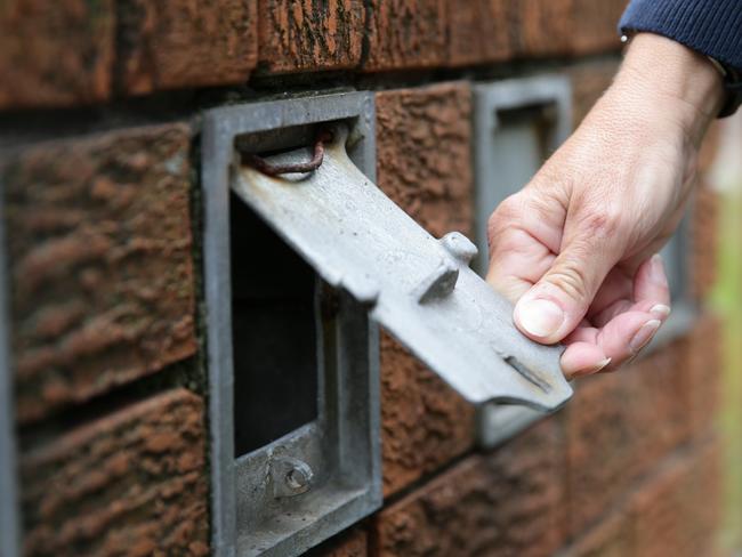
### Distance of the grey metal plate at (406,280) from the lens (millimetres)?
642

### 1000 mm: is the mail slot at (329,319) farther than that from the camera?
No

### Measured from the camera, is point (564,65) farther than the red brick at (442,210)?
Yes

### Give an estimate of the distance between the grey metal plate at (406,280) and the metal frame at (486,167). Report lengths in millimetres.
230

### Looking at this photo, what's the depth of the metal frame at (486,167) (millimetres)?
861

